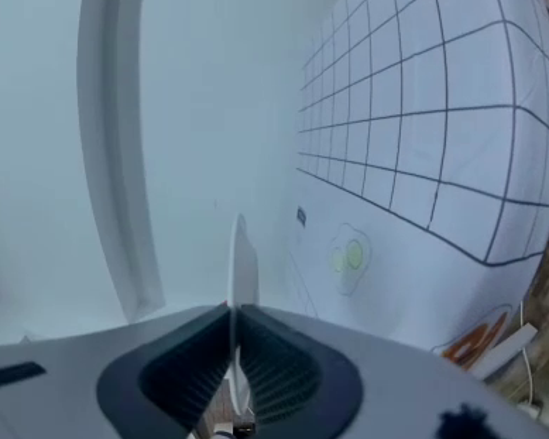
I want to know how far point column 340, row 78 is from the camera. Reply in plain English.
The z-distance from the camera to point column 340, row 78 is 36.9 centimetres.
distance camera point column 385, row 21
Reply in plain English.
The range from the camera to point column 385, row 21 is 20.6 centimetres.
depth from camera for point column 236, row 62
Reply in plain English.
Along the camera's viewing axis, point column 236, row 62 is 61.5 centimetres out.
Can you tell how far point column 381, row 96 is from the camera? Reply in plain English.
Point column 381, row 96 appears at a camera distance of 26.0 centimetres.
Where along the depth axis is point column 127, row 35, counting from the camera? Reply in plain English.
The distance from the camera to point column 127, row 35 is 48.7 centimetres.
For this image, determine the depth of point column 192, row 226. Reply in plain English.
The camera's distance to point column 192, row 226 comes out to 84.3 centimetres.
